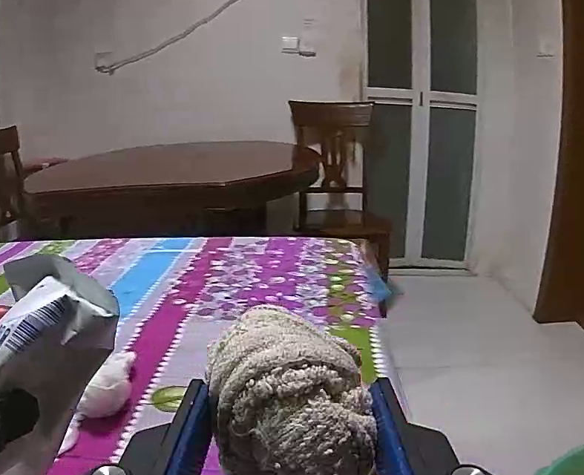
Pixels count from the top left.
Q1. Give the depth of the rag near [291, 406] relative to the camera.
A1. Around 0.10 metres

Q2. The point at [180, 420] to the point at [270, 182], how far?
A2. Around 1.27 metres

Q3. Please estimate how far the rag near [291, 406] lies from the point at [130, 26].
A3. Around 2.52 metres

